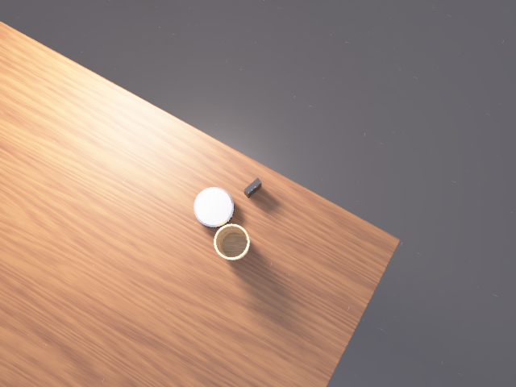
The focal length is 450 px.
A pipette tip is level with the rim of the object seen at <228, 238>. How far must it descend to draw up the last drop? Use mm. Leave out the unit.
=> 106
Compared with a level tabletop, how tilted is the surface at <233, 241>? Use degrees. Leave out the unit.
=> 0
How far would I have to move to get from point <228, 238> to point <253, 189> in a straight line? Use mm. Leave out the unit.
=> 123
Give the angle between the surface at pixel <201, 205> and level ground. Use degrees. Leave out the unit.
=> 0
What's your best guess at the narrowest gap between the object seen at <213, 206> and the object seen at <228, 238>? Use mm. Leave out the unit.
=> 14
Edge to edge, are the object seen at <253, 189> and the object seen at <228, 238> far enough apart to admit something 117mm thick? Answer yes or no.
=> no
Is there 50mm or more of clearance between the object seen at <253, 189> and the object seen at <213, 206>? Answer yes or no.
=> no
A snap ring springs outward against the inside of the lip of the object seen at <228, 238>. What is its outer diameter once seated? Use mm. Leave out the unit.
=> 60
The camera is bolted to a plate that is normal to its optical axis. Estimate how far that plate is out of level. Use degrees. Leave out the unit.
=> 10
